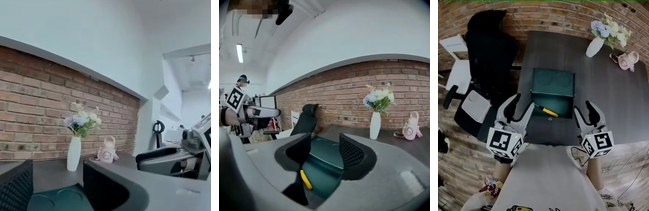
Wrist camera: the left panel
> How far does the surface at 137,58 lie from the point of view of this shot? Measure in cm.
140.2 centimetres.
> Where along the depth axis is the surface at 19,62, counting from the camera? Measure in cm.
49.6 centimetres.
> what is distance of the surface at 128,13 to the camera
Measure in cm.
145.6 centimetres.
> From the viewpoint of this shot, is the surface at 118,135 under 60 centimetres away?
No.
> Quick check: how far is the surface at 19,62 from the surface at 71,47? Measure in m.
0.333 metres.
